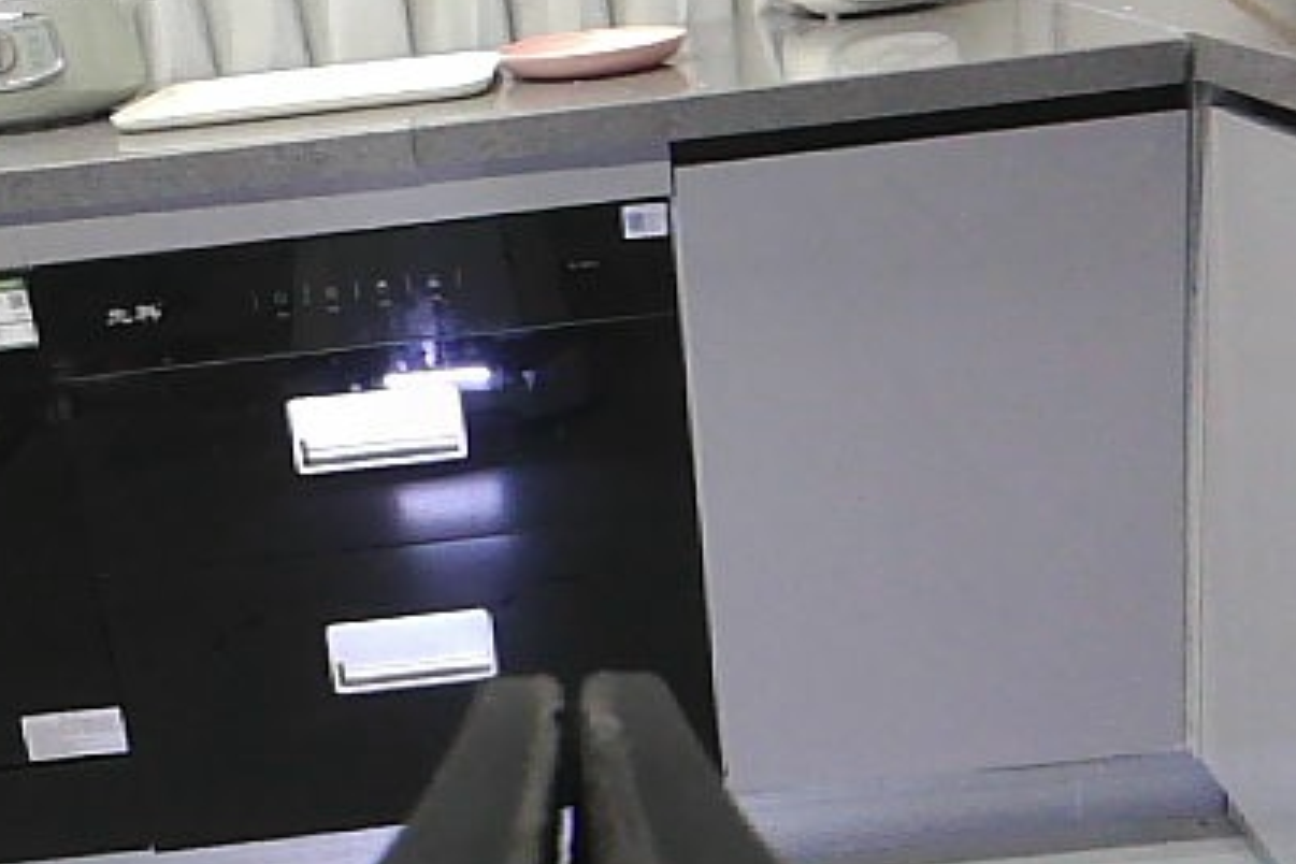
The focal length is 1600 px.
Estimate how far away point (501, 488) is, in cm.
153.9
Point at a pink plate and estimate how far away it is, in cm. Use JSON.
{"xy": [614, 49], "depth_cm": 155.3}
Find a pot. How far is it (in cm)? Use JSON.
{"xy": [17, 56], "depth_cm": 160.0}
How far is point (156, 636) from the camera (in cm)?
158.5
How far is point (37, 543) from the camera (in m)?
1.547
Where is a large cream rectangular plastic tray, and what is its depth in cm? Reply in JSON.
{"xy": [333, 88], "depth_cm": 165.6}
